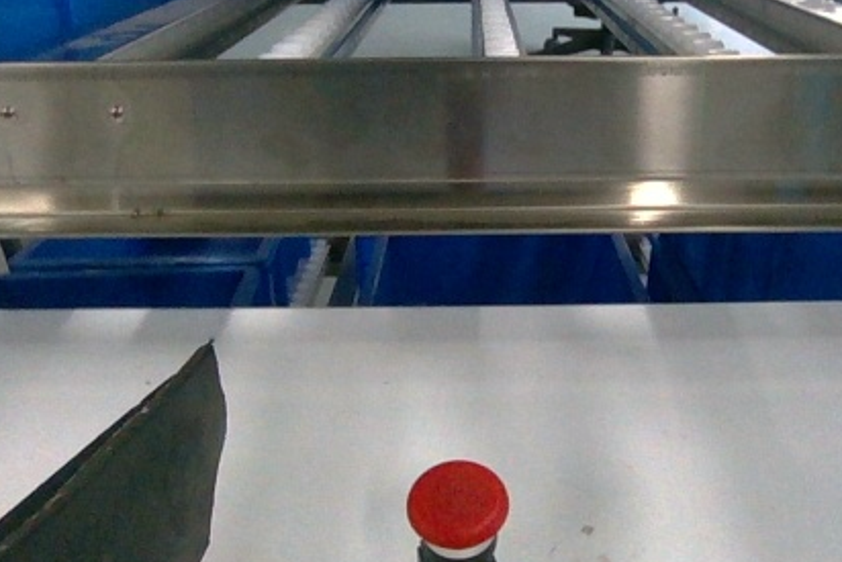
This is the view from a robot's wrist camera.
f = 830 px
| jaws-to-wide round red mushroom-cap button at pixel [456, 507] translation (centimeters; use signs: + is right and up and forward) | (-1.6, -17.8, +13.3) |
